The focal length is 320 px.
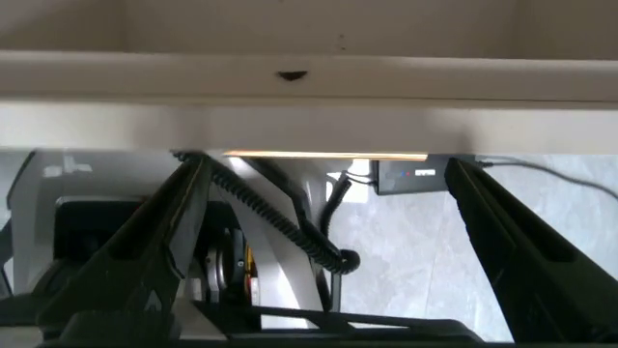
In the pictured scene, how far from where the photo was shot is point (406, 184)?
2.031 feet

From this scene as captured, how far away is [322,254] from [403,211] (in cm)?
28.6

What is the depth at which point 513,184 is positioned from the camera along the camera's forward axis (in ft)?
2.164

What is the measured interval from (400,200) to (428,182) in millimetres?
73

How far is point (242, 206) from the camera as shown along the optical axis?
1.382 ft

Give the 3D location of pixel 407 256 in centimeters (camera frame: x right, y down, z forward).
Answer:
(22.5, 18.9, 70.4)

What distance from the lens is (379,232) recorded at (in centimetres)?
68.7

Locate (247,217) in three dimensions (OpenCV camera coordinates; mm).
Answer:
(-81, 61, 428)

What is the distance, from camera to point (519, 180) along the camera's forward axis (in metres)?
0.659

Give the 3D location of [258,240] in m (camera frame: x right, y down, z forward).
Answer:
(-0.069, 0.095, 0.441)

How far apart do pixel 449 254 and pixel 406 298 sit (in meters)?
0.149

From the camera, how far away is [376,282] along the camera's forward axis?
0.728m

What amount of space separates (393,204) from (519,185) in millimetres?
271

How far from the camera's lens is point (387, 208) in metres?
0.667

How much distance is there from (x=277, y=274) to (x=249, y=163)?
167 millimetres

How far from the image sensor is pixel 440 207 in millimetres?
666

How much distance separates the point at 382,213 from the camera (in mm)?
671
